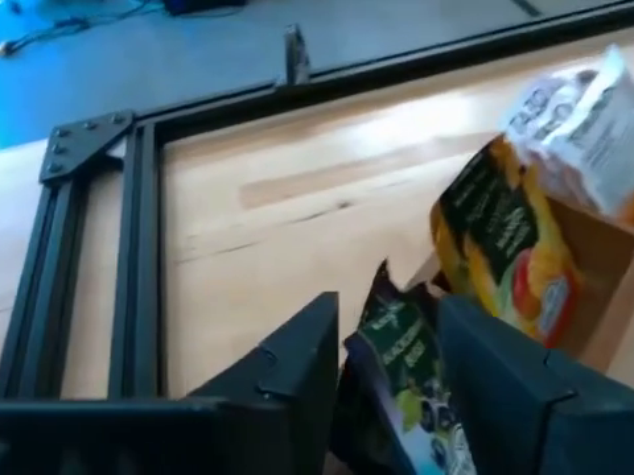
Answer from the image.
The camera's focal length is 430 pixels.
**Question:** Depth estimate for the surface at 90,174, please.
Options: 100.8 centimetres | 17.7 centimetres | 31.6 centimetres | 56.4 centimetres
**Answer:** 31.6 centimetres

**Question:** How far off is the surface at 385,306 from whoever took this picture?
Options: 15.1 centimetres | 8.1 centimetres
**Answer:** 15.1 centimetres

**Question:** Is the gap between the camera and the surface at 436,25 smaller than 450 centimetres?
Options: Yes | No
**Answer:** Yes

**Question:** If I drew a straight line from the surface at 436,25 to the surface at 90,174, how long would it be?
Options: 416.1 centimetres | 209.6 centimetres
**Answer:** 209.6 centimetres

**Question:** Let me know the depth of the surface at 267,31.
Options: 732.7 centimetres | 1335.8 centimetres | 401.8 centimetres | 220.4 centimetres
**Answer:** 220.4 centimetres

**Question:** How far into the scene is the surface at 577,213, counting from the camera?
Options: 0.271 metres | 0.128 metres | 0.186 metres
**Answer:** 0.186 metres

